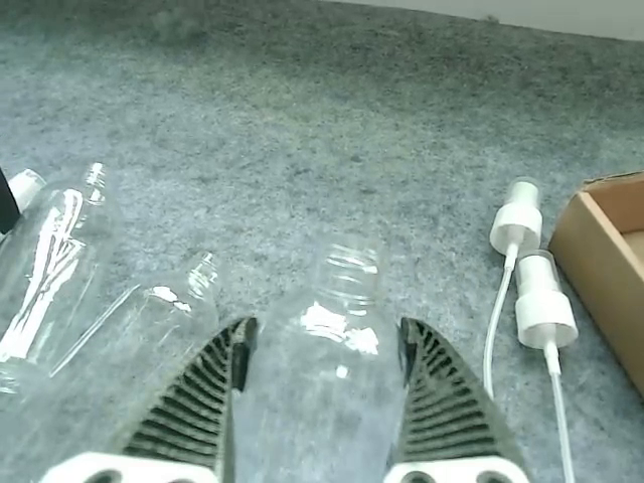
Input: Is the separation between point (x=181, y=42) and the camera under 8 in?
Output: no
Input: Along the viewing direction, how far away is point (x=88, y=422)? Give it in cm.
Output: 18.2 cm
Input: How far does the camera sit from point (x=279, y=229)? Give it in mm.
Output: 242 mm
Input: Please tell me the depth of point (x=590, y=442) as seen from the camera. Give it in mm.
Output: 177 mm
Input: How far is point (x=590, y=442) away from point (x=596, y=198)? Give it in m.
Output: 0.105 m
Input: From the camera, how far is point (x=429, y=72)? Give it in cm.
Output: 32.9 cm
